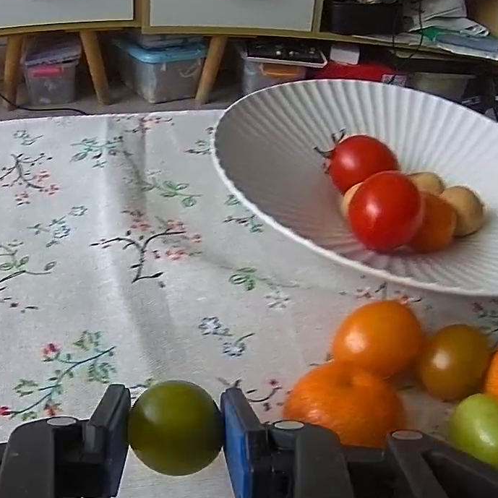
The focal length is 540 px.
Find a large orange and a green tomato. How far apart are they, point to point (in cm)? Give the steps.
Large orange: at (380, 337), depth ≈ 19.3 cm
Green tomato: at (175, 421), depth ≈ 13.7 cm
Difference in the image plane ≈ 7.9 cm
Depth difference = 19.3 - 13.7 = 5.6 cm
Total distance = √(difference in the image plane² + depth difference²) = √(7.9² + 5.6²) = 9.7 cm
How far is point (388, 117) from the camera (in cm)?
32.8
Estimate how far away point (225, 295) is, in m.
0.236
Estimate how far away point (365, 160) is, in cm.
27.1
